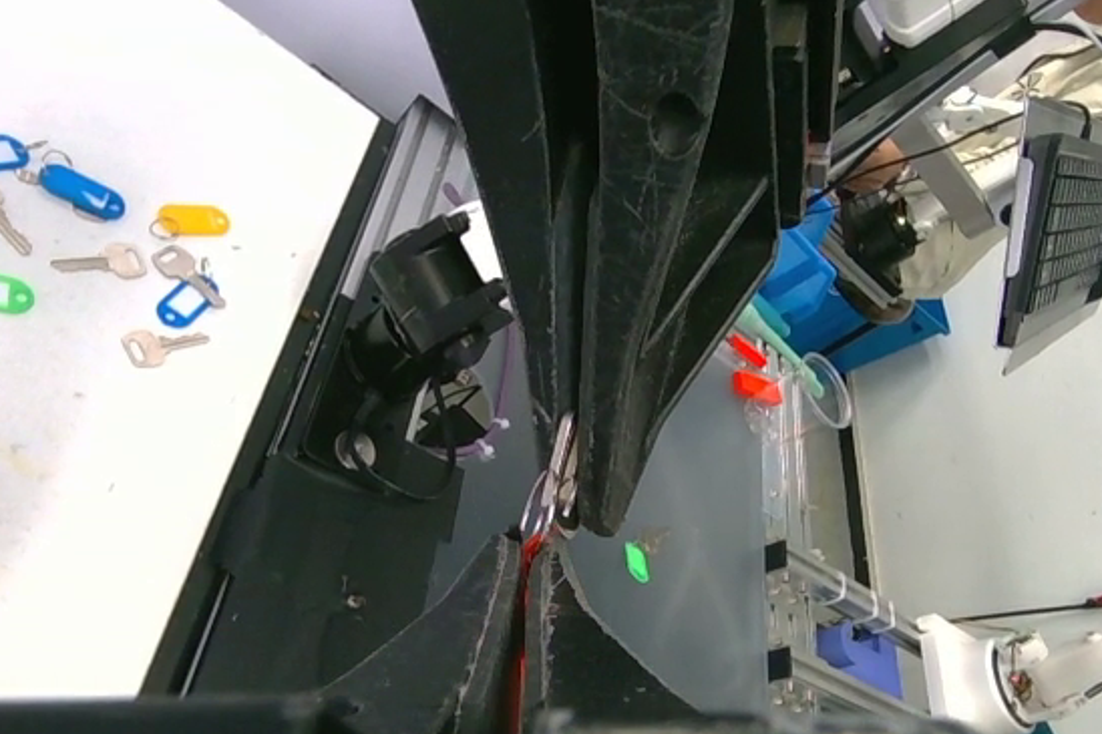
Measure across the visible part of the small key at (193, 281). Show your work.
Actual span ≈ 5.2 cm
Edge pixels: (162, 250), (219, 307)
Apparent span = √((219 − 162)² + (307 − 250)²) = 81 px
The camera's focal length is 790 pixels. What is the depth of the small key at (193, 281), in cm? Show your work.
Depth = focal length × actual span ÷ apparent span = 790 × 5.2 ÷ 81 = 50.7 cm
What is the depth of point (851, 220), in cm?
135.2
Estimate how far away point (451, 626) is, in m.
0.099
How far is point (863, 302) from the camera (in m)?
1.498
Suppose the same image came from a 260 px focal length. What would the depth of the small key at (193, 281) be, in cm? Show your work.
Depth = focal length × actual span ÷ apparent span = 260 × 5.2 ÷ 81 = 16.7 cm
